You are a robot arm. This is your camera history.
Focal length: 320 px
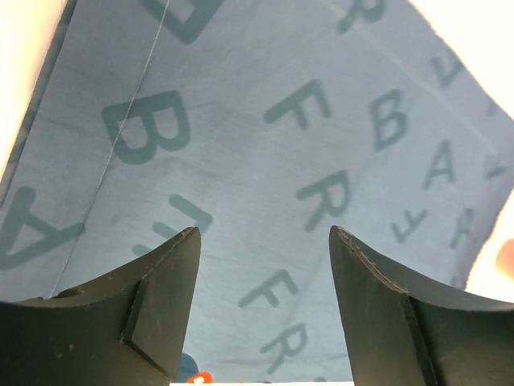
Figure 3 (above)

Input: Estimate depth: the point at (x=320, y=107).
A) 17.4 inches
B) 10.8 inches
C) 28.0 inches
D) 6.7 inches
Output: B)
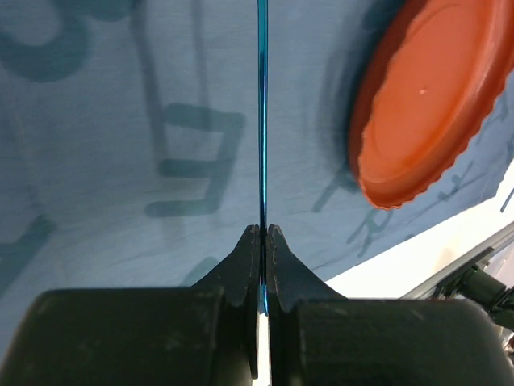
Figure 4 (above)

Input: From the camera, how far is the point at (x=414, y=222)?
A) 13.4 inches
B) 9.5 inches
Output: A)
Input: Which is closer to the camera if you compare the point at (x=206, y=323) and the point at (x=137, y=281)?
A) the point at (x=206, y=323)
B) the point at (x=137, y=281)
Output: A)
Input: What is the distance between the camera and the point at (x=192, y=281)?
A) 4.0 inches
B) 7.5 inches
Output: B)
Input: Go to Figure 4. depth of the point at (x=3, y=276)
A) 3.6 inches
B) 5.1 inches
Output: B)
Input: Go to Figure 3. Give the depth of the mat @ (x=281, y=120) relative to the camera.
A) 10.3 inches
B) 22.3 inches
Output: A)
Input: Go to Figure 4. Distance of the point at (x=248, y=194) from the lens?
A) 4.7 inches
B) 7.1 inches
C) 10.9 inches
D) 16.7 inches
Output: B)
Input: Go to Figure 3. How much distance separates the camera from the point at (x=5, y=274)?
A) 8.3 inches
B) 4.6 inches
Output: A)
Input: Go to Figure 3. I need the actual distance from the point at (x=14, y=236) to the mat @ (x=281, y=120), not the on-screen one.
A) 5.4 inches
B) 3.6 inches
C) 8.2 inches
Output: C)
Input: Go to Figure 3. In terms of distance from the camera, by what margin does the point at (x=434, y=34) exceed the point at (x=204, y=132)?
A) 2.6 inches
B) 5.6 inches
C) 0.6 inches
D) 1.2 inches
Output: A)
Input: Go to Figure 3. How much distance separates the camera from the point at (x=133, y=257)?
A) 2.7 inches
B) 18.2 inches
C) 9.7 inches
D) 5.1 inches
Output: C)
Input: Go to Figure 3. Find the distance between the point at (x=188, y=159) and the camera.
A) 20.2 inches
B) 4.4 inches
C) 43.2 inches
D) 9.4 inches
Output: D)
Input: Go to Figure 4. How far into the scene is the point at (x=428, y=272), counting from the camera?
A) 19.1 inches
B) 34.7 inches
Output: A)
